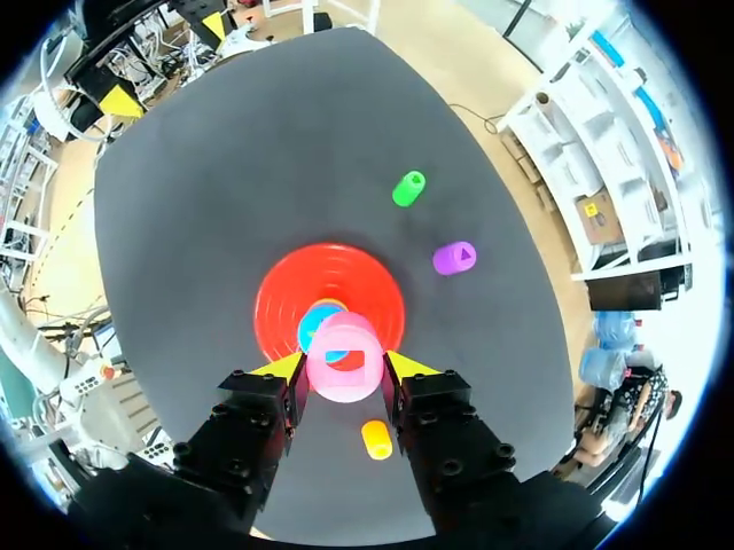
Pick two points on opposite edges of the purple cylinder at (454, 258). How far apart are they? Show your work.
Actual size ≈ 3.2 cm
Edges: (450, 244), (458, 272)
Size in pixels = √((458 − 450)² + (272 − 244)²) = 29 px
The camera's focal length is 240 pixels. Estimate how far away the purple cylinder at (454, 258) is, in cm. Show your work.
Distance from the camera = focal length × actual size / size in pixels = 240 × 3.2 / 29 = 26.5 cm
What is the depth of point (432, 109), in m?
0.322
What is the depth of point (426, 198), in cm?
30.2
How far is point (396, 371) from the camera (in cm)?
9.3
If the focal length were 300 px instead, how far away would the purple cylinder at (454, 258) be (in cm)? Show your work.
Distance from the camera = focal length × actual size / size in pixels = 300 × 3.2 / 29 = 33.1 cm
